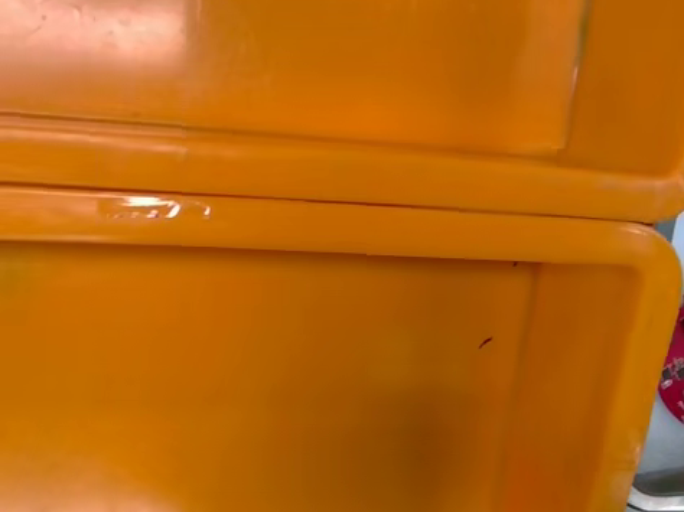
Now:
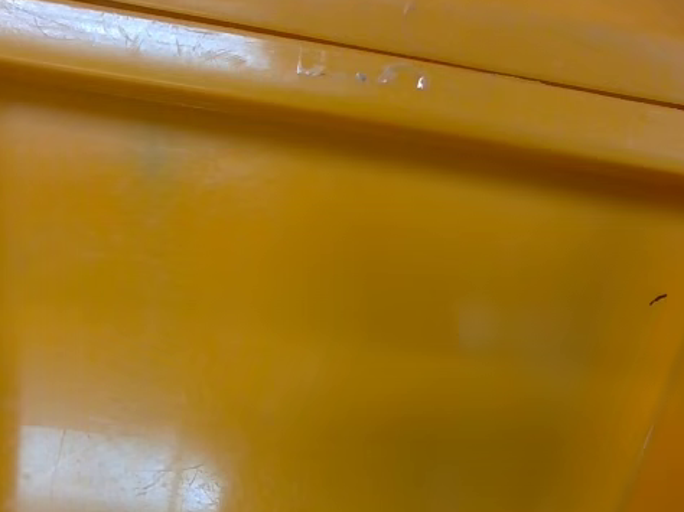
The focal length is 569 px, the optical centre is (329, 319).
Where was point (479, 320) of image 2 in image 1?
[332, 380]
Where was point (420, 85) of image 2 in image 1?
[207, 214]
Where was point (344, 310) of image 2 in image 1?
[208, 387]
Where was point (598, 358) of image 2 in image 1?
[444, 399]
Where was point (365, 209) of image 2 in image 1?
[213, 297]
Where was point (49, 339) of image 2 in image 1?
out of view
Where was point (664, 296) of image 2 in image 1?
[490, 339]
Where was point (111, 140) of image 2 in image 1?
out of view
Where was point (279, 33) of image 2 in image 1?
[78, 187]
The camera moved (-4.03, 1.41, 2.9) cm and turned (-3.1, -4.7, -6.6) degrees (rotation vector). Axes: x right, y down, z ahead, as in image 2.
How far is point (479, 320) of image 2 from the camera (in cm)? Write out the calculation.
In image 1: (332, 380)
Lens distortion: small
With the camera's turn undone = (332, 380) rotated by (3.1, 4.7, 6.6) degrees = (373, 352)
Disparity in x = 373 - 479 = -106 px
Pixels from centre = 373 - 329 = 44 px
Depth = (focal length * move right - pixels from centre * move ahead) / disparity = (569 * (-4.03) - 44 * 2.9) / (-106) = (-2293.07 - 127.6) / (-106) = -2420.67 / (-106) = 22.8 cm
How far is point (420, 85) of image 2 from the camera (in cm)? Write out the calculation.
In image 1: (207, 214)
Lens distortion: small
With the camera's turn undone = (207, 214) rotated by (3.1, 4.7, 6.6) degrees = (268, 173)
Disparity in x = 268 - 420 = -152 px
Pixels from centre = 268 - 329 = -61 px
Depth = (focal length * move right - pixels from centre * move ahead) / disparity = (569 * (-4.03) - (-61) * 2.9) / (-152) = (-2293.07 - (-176.9)) / (-152) = -2116.17 / (-152) = 13.9 cm
